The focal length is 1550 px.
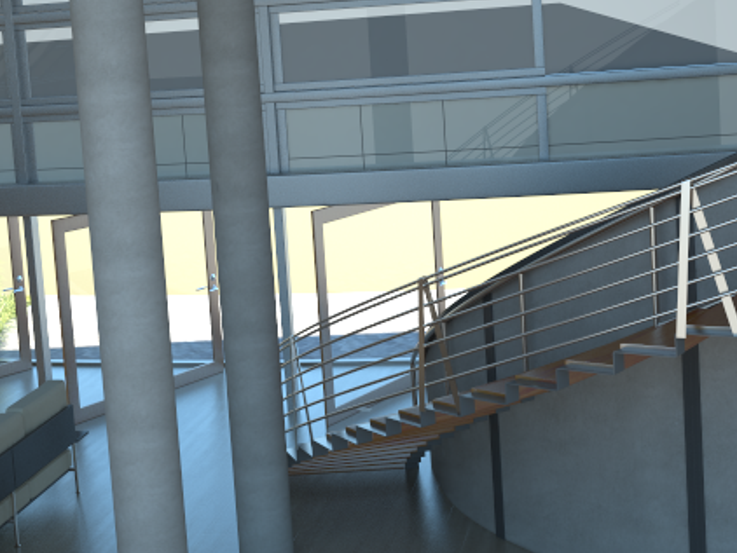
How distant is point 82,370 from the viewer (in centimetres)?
1472

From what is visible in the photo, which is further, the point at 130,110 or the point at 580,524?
the point at 580,524

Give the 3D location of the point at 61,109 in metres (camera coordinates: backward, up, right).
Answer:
(-14.59, 1.60, -2.92)

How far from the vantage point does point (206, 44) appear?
1011cm

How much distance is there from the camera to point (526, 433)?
1053cm

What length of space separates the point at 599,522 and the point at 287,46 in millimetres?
5854

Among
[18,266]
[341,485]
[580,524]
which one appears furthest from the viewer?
[18,266]

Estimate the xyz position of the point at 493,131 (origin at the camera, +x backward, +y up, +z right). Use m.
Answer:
(-13.94, 1.31, 1.12)

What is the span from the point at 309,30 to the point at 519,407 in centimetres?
491

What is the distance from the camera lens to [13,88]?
14.7 m

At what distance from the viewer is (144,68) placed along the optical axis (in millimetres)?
7937

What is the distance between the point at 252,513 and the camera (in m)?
10.6

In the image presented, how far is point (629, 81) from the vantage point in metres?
13.7

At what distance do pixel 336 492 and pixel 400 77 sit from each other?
394 centimetres

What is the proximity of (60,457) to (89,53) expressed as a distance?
5.32 metres

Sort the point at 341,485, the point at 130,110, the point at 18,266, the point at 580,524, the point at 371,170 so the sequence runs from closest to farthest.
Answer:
1. the point at 130,110
2. the point at 580,524
3. the point at 341,485
4. the point at 371,170
5. the point at 18,266

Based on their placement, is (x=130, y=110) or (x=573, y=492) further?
(x=573, y=492)

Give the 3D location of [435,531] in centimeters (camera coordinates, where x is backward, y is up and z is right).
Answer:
(-1120, -182, 48)

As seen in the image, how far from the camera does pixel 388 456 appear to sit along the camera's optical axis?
12.1 metres

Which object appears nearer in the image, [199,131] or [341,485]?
[341,485]

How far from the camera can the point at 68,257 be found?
47.5 ft

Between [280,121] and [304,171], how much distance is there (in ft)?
1.73

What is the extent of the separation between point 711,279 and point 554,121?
4.87m
